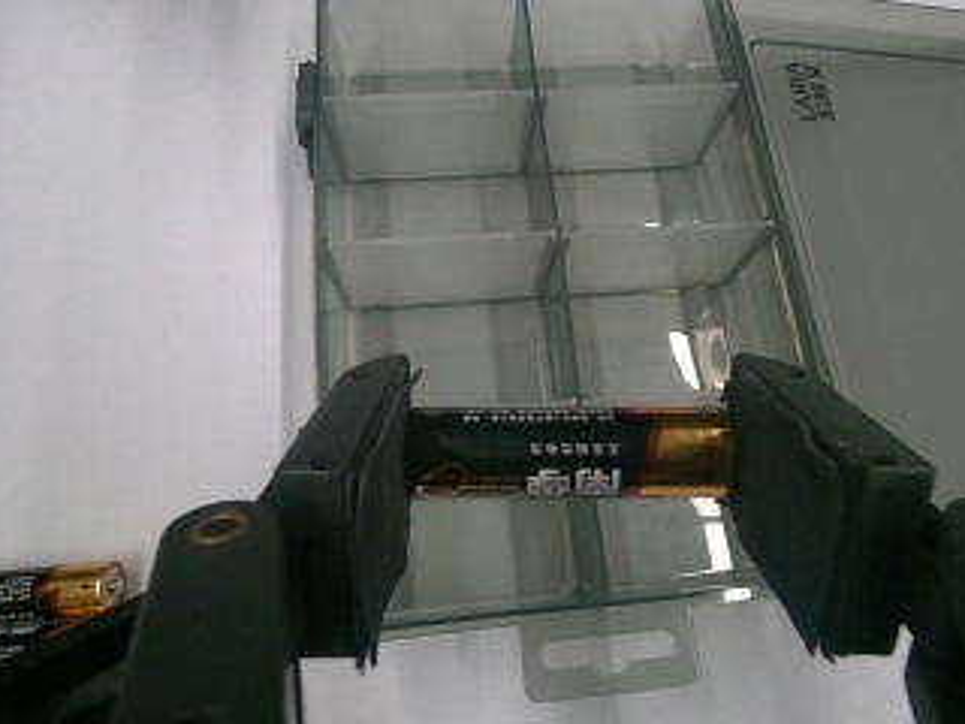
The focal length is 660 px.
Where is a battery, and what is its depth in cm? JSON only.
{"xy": [568, 457], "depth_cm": 8.4}
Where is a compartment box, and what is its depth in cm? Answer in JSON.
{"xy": [432, 116], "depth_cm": 20.0}
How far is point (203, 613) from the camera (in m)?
0.053
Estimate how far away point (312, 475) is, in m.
0.065
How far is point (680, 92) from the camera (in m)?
0.198
